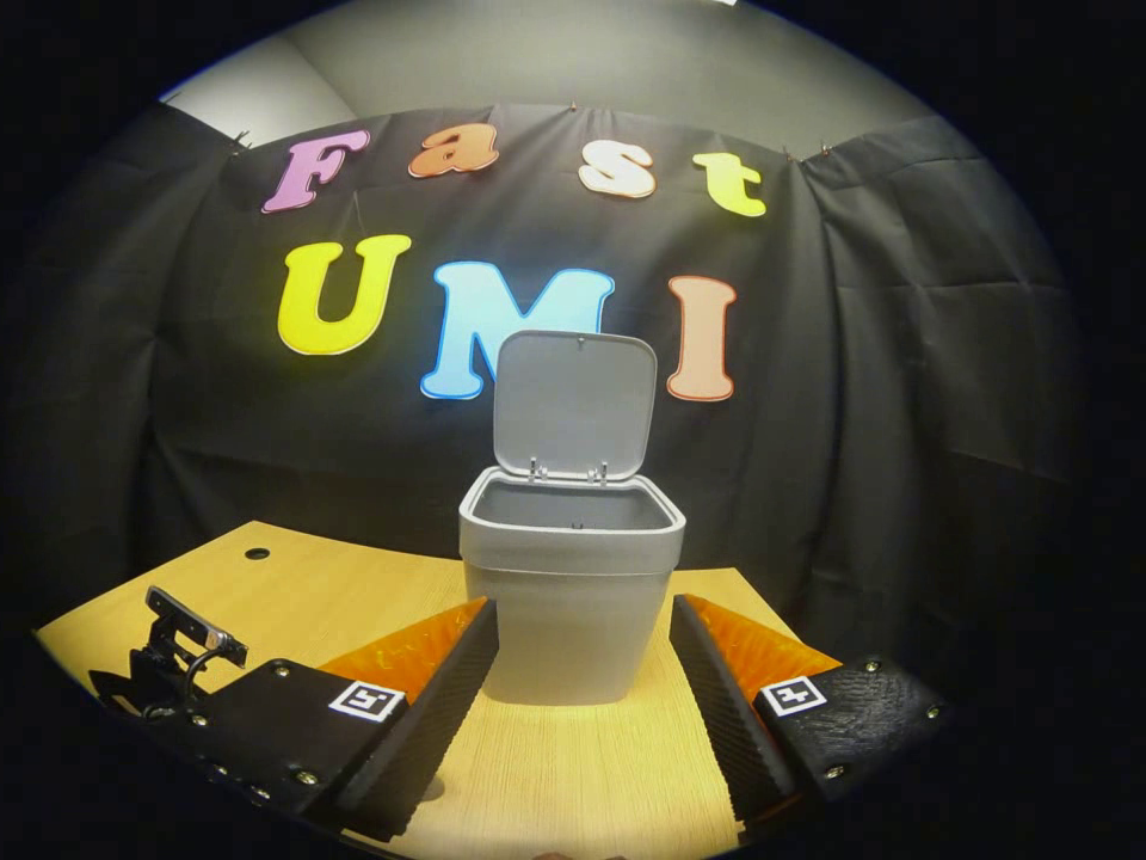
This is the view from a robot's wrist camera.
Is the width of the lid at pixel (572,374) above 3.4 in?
yes
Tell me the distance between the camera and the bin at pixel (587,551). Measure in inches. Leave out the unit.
11.2
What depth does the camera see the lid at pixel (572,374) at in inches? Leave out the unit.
17.9
